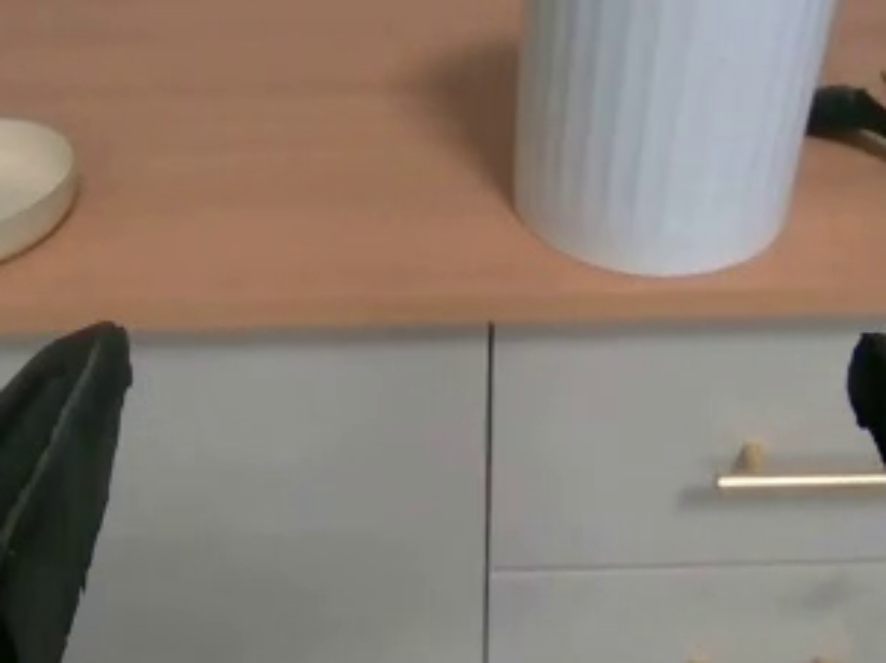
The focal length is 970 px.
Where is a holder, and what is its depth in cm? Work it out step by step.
Position in the image: (681, 45)
Edges: (522, 53), (819, 68)
Apparent span = √((819 - 522)² + (68 - 53)²) = 297 px
Physical span ≈ 12.6 cm
Distance from the camera = focal length × physical span / apparent span = 970 × 12.6 / 297 = 41.2 cm
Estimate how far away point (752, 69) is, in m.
0.390
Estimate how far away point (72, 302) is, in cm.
43.6
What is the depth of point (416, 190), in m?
0.507
